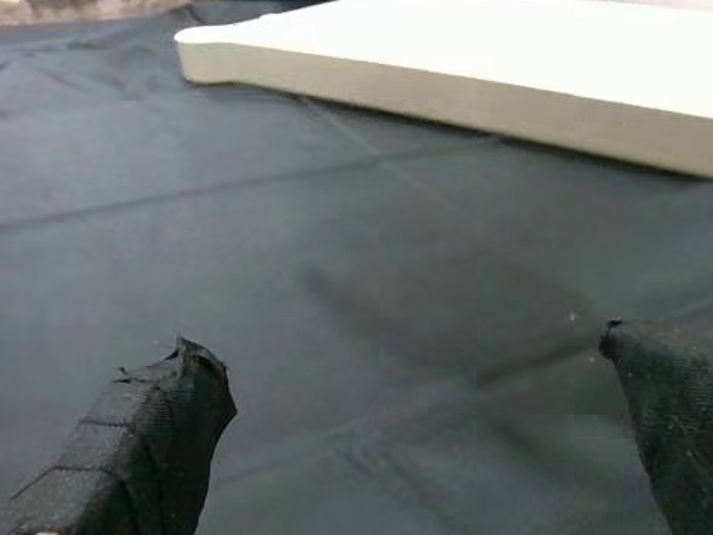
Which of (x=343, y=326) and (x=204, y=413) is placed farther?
(x=343, y=326)

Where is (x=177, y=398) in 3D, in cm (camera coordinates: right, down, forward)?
(-2.4, 1.8, 8.4)

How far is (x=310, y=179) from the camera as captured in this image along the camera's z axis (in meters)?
0.335

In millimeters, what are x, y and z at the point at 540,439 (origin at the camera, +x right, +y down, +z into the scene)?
(52, 49, 170)

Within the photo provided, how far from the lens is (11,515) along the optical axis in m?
0.060

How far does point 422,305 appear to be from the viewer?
230mm

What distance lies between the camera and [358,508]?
0.497 ft

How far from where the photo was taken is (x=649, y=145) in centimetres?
34.0

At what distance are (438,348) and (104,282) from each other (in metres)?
0.134

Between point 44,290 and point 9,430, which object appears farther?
point 44,290

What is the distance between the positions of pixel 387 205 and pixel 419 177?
40 mm

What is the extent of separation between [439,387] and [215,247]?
127 mm

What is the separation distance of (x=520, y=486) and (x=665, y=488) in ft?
0.266

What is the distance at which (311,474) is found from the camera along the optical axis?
0.528 feet

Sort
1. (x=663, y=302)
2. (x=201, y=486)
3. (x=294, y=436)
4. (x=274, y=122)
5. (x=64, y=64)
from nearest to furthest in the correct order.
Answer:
(x=201, y=486)
(x=294, y=436)
(x=663, y=302)
(x=274, y=122)
(x=64, y=64)

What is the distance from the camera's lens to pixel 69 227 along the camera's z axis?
286 mm

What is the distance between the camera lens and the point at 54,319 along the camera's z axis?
225 millimetres

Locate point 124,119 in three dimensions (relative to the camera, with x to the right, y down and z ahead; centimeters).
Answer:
(-15.5, -9.9, 42.2)

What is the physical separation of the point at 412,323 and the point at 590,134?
20.4 centimetres

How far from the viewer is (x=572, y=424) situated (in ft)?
0.573

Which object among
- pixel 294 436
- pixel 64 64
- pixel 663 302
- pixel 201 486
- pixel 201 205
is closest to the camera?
pixel 201 486

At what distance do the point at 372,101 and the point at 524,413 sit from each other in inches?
11.81

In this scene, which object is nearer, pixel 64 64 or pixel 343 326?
pixel 343 326
